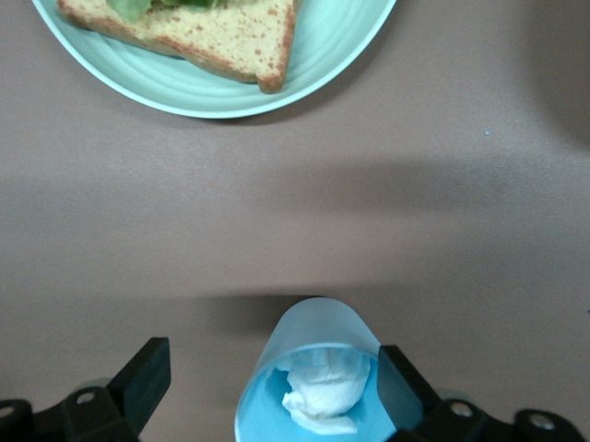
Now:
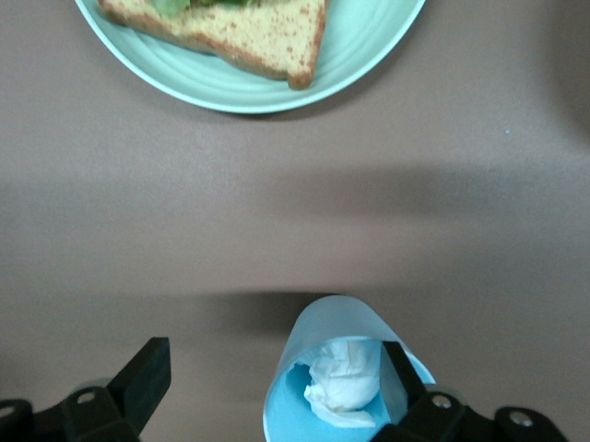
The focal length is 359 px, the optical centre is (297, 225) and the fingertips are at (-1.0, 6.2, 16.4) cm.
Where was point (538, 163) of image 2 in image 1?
[519, 164]
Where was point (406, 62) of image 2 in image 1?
[381, 63]
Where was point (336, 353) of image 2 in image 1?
[314, 358]
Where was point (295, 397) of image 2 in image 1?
[274, 404]
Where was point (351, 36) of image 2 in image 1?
[324, 37]
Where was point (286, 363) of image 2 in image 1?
[261, 369]
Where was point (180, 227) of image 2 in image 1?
[154, 235]
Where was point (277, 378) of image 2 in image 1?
[251, 384]
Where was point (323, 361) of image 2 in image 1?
[301, 367]
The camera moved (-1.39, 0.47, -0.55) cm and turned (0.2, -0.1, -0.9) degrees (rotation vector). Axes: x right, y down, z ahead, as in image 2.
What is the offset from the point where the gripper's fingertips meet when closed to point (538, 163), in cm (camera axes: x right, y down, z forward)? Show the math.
In image 1: (519, 164)
Lens distortion: small
With the camera's turn undone = (519, 164) rotated by (-0.2, 0.1, 0.9) degrees = (521, 169)
Parallax in x = 521 - 538 = -17 px
Pixels from centre = 521 - 297 = 224 px
Depth = (focal length × move right - pixels from centre × move ahead) / parallax = (359 × (-1.39) - 224 × (-0.55)) / (-17) = (-499.01 - (-123.2)) / (-17) = -375.81 / (-17) = 22.1 cm
Right of the camera ≈ 15.0 cm
Down from the camera ≈ -3.8 cm
From the fingertips = (right, down, depth) - fingertips = (15.0, -3.8, 22.1) - (-1.0, 6.2, 16.4) = (16.0, -10.0, 5.7) cm
Between the fingers? no
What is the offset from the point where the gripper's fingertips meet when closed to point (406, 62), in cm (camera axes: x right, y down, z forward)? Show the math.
In image 1: (381, 63)
Lens distortion: small
With the camera's turn undone = (381, 63) rotated by (-0.2, 0.1, 0.9) degrees = (384, 66)
Parallax in x = 384 - 406 = -22 px
Pixels from centre = 384 - 297 = 87 px
Depth = (focal length × move right - pixels from centre × move ahead) / parallax = (359 × (-1.39) - 87 × (-0.55)) / (-22) = (-499.01 - (-47.85)) / (-22) = -451.16 / (-22) = 20.5 cm
Right of the camera = (x - centre x) × depth / focal length = (406 - 297) × 20.5 / 359 = 6.2 cm
Down from the camera = (y - centre y) × depth / focal length = (62 - 225) × 20.5 / 359 = -9.3 cm
From the fingertips = (right, down, depth) - fingertips = (6.2, -9.3, 20.5) - (-1.0, 6.2, 16.4) = (7.2, -15.5, 4.1) cm
Between the fingers? no
